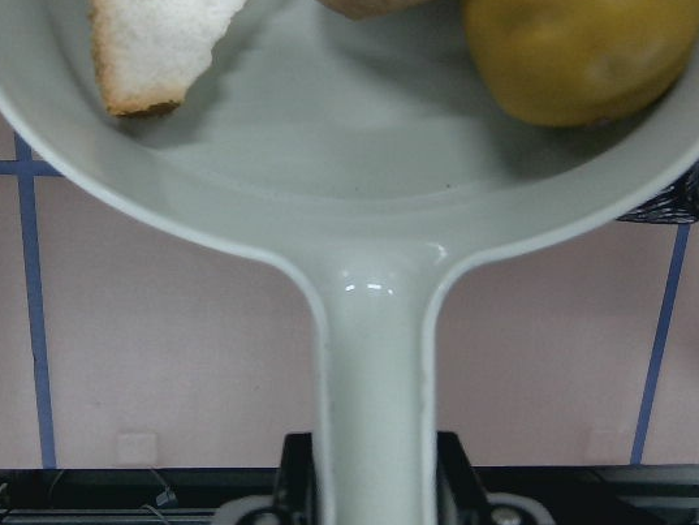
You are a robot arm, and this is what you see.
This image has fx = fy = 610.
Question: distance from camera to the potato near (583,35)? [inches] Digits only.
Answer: 5.9

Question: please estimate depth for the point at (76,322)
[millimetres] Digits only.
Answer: 425

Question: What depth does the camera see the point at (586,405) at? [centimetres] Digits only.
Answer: 49.6

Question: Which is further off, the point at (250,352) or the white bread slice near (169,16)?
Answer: point at (250,352)

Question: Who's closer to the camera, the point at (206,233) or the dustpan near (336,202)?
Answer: point at (206,233)

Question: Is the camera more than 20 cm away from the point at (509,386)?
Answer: Yes.

